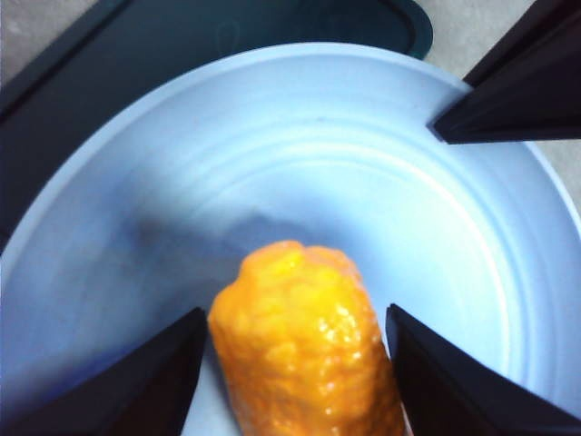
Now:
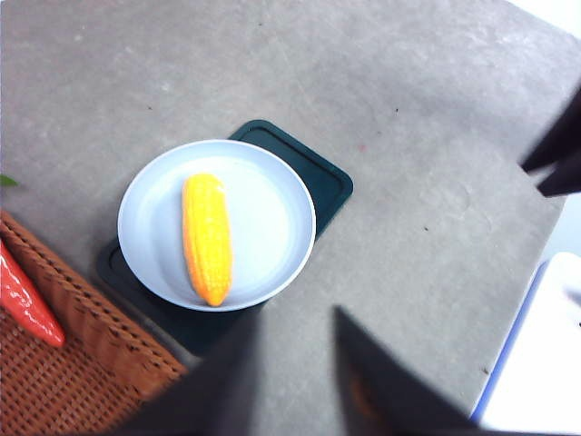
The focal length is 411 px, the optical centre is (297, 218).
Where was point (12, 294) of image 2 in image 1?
out of view
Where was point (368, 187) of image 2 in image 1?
[453, 35]
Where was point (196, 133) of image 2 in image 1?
out of view
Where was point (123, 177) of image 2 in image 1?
out of view
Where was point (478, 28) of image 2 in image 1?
out of view
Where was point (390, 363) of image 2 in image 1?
on the gripper
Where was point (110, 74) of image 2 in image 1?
out of view
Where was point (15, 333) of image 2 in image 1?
out of view
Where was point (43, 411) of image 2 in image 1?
out of view
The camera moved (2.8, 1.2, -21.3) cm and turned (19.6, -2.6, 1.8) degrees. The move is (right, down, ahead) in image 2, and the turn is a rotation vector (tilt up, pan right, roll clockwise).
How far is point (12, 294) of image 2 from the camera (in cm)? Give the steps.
In image 1: out of view, so can't triangulate
Depth by eye ≈ 35.0 cm
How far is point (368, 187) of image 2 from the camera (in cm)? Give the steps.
In image 1: (453, 35)
Lens distortion: small
Corrected for the turn = (453, 35) rotated by (-19.6, 2.6, -1.8) degrees = (457, 180)
Parallax in x = 457 - 368 = 89 px
Pixels from centre = 457 - 297 = 160 px
Depth = (focal length * move right - pixels from centre * move ahead) / parallax = (411 * 2.8 - 160 * (-21.3)) / 89 = (1150.8 - (-3408)) / 89 = 4558.8 / 89 = 51.2 cm
